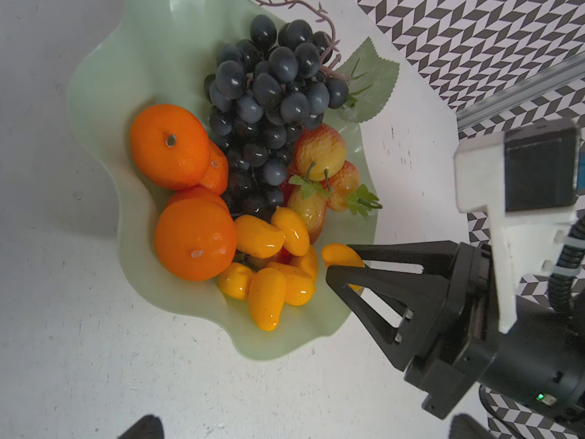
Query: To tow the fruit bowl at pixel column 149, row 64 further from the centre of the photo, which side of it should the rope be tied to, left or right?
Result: left
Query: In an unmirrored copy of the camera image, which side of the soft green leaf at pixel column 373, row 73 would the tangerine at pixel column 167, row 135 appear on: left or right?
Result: left
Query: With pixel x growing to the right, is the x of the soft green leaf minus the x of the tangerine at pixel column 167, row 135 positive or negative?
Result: positive
